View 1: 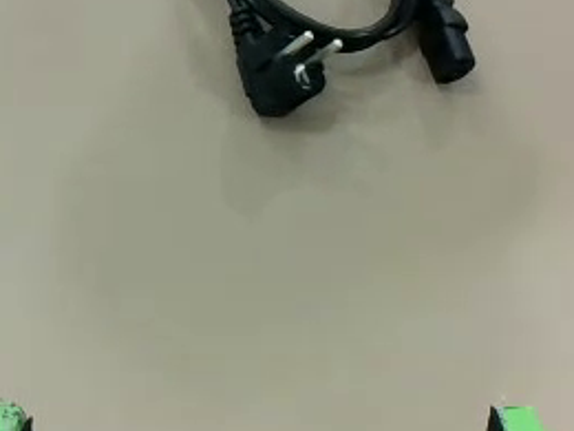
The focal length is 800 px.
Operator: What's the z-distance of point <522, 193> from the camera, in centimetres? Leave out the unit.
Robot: 38
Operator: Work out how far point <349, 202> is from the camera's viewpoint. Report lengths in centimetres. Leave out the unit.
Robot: 36
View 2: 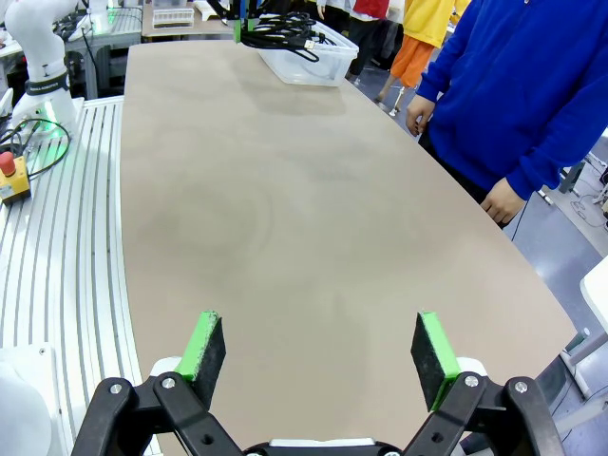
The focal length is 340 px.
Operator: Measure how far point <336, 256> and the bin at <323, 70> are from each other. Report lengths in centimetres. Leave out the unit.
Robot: 57
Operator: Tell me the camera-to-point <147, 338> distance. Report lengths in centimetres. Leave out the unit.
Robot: 31
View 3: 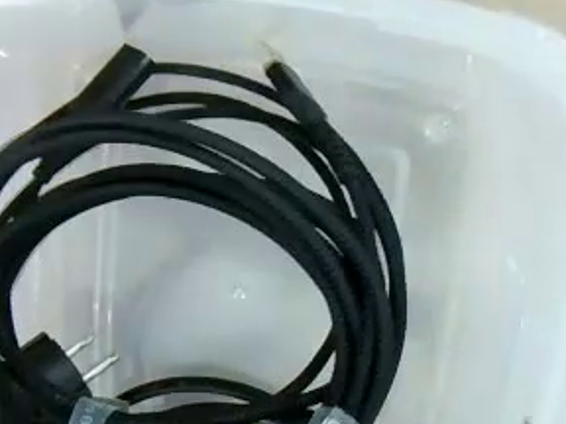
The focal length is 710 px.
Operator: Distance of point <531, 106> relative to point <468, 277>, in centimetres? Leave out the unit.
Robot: 7
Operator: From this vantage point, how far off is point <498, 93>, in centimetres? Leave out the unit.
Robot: 26
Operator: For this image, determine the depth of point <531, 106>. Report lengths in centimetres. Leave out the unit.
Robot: 26
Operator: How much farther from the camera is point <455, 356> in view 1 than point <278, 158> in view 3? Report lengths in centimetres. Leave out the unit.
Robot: 8
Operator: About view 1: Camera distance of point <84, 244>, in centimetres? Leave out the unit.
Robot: 34
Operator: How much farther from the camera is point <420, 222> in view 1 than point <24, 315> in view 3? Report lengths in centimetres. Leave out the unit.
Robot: 9
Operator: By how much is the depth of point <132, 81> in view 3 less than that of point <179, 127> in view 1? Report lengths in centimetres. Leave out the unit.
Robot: 13
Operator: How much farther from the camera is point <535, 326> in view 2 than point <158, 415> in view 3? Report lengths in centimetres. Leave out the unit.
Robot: 23
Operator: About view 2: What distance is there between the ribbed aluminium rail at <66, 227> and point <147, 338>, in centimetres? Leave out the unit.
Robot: 40
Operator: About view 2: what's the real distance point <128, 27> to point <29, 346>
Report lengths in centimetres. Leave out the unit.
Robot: 205
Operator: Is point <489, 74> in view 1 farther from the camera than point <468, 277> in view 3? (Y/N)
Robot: Y.
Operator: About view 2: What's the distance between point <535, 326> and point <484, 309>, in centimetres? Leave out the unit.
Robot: 10
